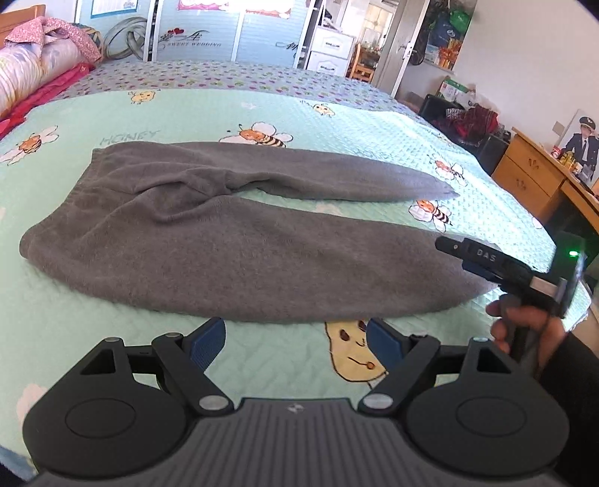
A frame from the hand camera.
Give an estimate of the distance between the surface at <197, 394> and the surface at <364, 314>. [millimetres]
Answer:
I get 243 millimetres.
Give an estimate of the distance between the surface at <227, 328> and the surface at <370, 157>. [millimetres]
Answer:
I get 524 millimetres.
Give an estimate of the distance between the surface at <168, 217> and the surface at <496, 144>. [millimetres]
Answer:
I get 1659 millimetres.
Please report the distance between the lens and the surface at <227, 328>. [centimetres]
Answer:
That's 24.3 centimetres.
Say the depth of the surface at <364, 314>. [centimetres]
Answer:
About 28.2 centimetres.
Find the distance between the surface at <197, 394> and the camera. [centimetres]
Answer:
About 6.2 centimetres from the camera.
